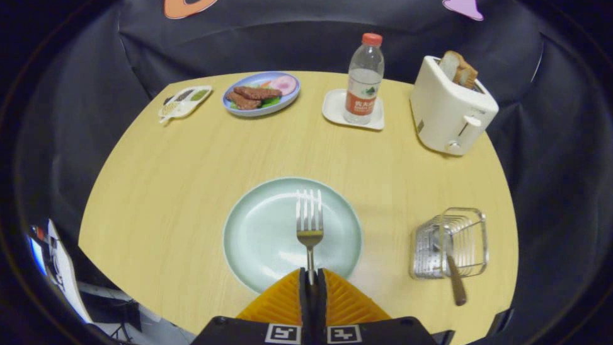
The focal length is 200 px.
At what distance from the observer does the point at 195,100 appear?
1.600 feet

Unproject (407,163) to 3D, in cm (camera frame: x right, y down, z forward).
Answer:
(19.1, -2.1, 35.0)

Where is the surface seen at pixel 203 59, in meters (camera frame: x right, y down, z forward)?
(-0.409, -0.511, 0.592)

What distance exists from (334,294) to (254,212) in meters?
0.226

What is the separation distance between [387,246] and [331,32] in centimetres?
67.8

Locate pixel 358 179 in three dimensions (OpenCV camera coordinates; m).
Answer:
(0.088, 0.013, 0.335)

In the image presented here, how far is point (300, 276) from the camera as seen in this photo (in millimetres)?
119

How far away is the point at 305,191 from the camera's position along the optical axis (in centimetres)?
31.0

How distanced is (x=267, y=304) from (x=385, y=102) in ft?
1.726

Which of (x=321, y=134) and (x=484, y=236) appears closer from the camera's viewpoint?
(x=484, y=236)

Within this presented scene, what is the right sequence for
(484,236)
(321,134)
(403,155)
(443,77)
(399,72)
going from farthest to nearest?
(399,72)
(321,134)
(403,155)
(443,77)
(484,236)

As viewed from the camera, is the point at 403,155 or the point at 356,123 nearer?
the point at 403,155

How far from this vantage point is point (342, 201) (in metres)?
0.286

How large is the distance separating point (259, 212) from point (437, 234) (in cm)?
27.3

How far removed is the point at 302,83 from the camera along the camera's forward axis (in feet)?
1.721

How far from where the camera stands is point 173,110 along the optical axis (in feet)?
1.556

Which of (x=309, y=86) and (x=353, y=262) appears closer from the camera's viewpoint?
(x=353, y=262)

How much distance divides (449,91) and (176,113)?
64.1 cm

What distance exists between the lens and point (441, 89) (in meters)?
0.264

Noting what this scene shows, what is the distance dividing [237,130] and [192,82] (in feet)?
1.450

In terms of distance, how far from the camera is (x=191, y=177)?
0.355 m

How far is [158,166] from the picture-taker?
1.248 ft

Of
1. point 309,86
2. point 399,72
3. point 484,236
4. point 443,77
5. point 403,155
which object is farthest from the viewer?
point 399,72
